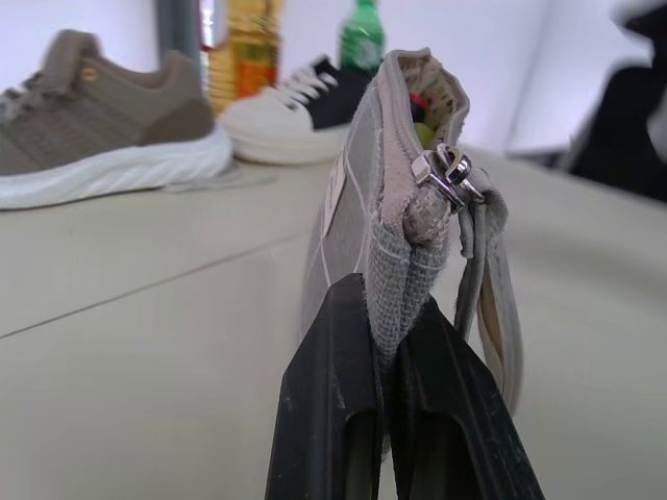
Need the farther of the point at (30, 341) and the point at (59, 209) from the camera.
the point at (59, 209)
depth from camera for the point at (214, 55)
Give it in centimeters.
50.3 centimeters
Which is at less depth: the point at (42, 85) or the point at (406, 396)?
the point at (406, 396)
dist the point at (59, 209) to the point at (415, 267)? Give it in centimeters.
33.7 centimeters
